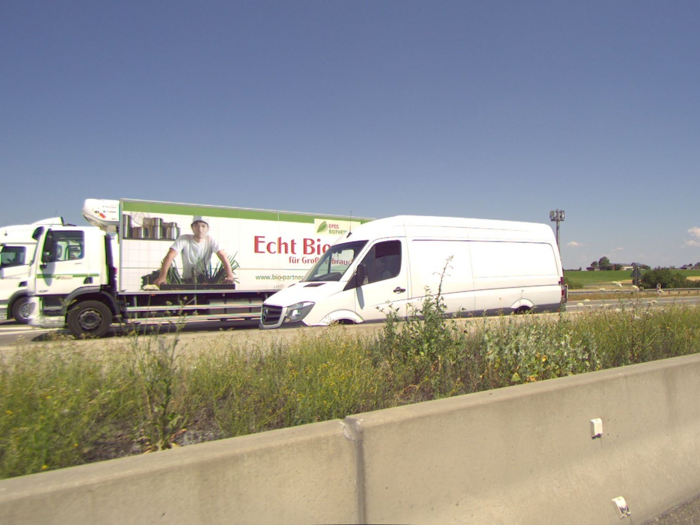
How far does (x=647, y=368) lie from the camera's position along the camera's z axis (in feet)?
9.84

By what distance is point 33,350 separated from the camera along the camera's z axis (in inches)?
359

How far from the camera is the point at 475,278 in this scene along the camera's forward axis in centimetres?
849

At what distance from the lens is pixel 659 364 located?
3.07 metres

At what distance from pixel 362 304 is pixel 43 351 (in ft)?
22.0

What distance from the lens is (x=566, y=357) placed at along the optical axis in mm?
2999

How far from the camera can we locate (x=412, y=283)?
7.78 meters

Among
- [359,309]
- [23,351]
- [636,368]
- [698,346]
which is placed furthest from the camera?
[23,351]

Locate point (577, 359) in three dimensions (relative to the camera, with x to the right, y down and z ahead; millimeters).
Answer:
(1662, 679, 3077)

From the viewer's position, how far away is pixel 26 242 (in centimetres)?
1675

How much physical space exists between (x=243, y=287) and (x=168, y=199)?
3.24 metres

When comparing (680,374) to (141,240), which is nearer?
(680,374)

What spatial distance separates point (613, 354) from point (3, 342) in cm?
1221

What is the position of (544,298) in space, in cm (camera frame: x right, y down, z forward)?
(436, 78, 945)

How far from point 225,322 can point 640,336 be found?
1283cm

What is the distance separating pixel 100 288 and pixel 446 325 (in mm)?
10810

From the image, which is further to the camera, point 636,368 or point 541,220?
point 541,220

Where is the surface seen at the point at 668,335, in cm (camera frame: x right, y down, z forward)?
(406, 90, 533)

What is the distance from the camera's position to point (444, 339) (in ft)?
11.8

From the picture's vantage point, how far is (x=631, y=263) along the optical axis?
40.2 m

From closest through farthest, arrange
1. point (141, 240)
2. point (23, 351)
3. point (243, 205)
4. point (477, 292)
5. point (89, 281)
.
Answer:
1. point (477, 292)
2. point (23, 351)
3. point (89, 281)
4. point (141, 240)
5. point (243, 205)

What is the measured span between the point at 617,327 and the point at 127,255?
1187 cm

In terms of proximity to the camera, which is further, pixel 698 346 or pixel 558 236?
pixel 558 236
